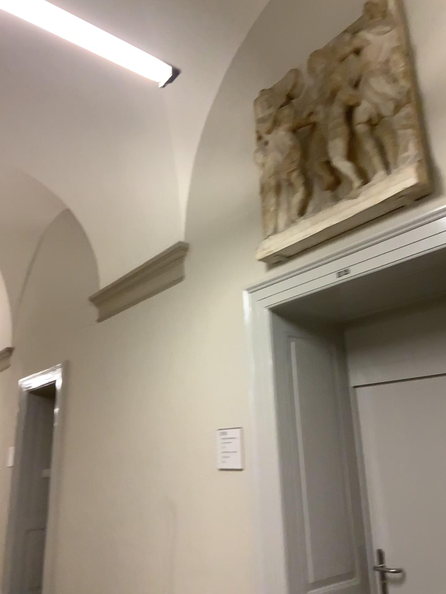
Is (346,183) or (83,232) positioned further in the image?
(83,232)

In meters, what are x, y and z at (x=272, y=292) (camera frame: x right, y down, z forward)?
(0.26, 0.01, 2.59)

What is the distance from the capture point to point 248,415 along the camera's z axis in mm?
2639

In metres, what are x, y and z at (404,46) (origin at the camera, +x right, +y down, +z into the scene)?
(0.81, -1.08, 2.19)

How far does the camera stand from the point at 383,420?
8.95ft

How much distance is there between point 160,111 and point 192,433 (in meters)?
2.28

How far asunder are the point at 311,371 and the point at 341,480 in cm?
61

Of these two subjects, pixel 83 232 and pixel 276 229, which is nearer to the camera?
pixel 276 229

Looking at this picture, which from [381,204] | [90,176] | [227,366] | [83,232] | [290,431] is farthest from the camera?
[83,232]

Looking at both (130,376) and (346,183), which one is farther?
(130,376)

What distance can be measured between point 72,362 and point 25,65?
2.53 metres

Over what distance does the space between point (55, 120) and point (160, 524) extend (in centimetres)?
330

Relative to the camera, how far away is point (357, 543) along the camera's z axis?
259 centimetres

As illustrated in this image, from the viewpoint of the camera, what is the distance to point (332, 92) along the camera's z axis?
8.04 feet

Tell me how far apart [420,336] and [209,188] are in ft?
5.49

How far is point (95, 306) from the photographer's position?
4.46m

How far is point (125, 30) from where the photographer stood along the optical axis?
3.05 metres

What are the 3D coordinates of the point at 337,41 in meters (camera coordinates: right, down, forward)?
(0.58, -1.27, 2.52)

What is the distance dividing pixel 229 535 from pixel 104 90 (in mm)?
3186

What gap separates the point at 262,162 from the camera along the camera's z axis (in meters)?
2.71

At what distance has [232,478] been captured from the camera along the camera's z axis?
266 cm

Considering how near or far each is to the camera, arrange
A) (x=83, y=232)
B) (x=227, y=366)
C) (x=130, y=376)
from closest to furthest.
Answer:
1. (x=227, y=366)
2. (x=130, y=376)
3. (x=83, y=232)

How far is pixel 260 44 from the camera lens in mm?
3195
